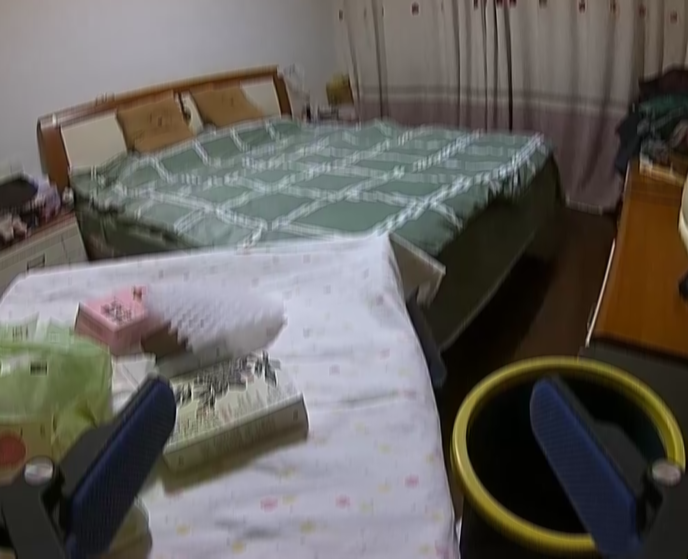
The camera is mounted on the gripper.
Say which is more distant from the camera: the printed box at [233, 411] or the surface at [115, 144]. the surface at [115, 144]
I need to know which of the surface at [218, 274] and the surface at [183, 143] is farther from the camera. the surface at [183, 143]
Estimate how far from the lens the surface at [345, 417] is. 0.33 meters
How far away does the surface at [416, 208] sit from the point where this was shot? 1.16 meters
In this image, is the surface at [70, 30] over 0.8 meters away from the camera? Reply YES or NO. YES
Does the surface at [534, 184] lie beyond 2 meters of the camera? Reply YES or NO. NO
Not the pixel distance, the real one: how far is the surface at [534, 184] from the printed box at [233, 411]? 1.75 meters
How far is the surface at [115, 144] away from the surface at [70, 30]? 0.80 meters
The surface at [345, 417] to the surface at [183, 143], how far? 2.39 meters
